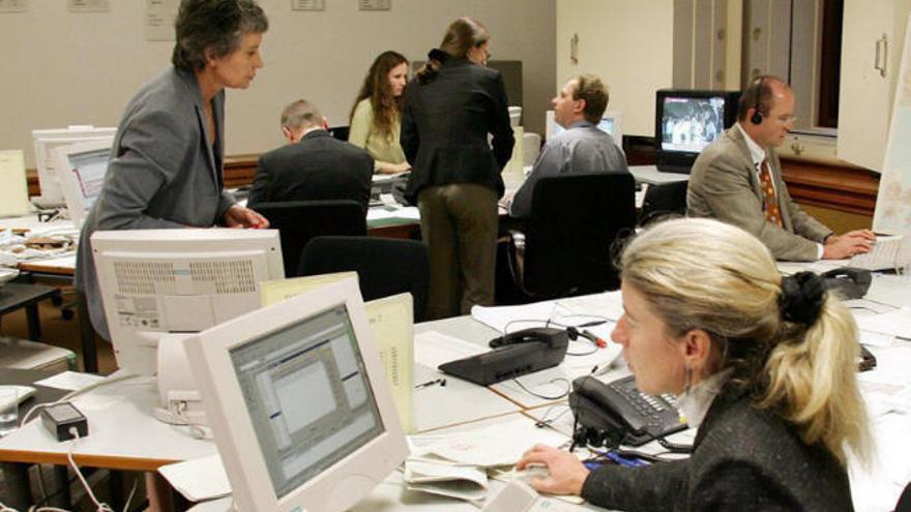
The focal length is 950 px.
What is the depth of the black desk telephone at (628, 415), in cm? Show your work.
Edges: (571, 410), (678, 411)
Physical span across the line of sight ≈ 22.8 cm
Apparent span = √((678 − 571)² + (411 − 410)²) = 107 px
Distance from the camera = focal length × physical span ÷ apparent span = 950 × 22.8 ÷ 107 = 202.4 cm
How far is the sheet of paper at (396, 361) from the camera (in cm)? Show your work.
Edges: (379, 298), (413, 431)
Physical span across the line of sight ≈ 29.6 cm
Apparent span = √((413 − 379)² + (431 − 298)²) = 137 px
Distance from the camera = focal length × physical span ÷ apparent span = 950 × 29.6 ÷ 137 = 205.3 cm
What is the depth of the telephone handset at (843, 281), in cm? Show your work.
Edges: (821, 276), (872, 276)
Physical span across the line of sight ≈ 15.5 cm
Apparent span = 872 − 821 = 51 px
Distance from the camera = focal length × physical span ÷ apparent span = 950 × 15.5 ÷ 51 = 288.7 cm
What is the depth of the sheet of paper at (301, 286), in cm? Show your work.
Edges: (260, 299), (356, 272)
Physical span across the line of sight ≈ 20.5 cm
Apparent span = √((356 − 260)² + (299 − 272)²) = 100 px
Distance from the camera = focal length × physical span ÷ apparent span = 950 × 20.5 ÷ 100 = 194.8 cm
